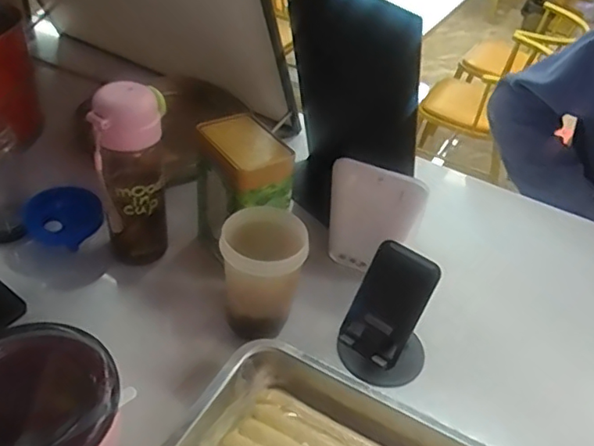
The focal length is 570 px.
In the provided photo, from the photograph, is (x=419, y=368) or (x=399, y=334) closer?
(x=399, y=334)

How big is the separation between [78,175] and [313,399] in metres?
0.544

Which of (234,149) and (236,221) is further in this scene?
(234,149)

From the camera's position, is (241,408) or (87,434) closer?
(87,434)

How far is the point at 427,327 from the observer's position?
68.0cm

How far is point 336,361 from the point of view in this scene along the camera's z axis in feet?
2.069

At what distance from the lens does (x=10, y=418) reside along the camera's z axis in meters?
0.445

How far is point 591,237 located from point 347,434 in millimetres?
581

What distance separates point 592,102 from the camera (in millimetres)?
904

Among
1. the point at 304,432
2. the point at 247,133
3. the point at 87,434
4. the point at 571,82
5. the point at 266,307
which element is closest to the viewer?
the point at 87,434

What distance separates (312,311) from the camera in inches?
25.57

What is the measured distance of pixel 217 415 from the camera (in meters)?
0.520

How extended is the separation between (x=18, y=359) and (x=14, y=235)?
0.274 m

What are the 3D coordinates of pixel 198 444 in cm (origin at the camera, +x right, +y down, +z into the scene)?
(-8.7, 19.5, 50.0)

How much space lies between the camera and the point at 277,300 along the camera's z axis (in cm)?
57.8

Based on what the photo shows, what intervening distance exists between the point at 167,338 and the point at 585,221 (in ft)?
2.215

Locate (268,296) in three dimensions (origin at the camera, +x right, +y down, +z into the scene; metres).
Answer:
(-0.029, 0.074, 0.575)

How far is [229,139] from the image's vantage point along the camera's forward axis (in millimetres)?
635

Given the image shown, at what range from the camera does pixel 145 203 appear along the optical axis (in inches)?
24.61

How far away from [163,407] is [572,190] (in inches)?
29.11

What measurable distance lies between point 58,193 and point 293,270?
0.337 meters

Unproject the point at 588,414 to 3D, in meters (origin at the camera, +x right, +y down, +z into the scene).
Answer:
(0.343, 0.225, 0.664)

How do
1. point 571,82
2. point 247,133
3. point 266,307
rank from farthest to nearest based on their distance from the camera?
point 571,82 → point 247,133 → point 266,307
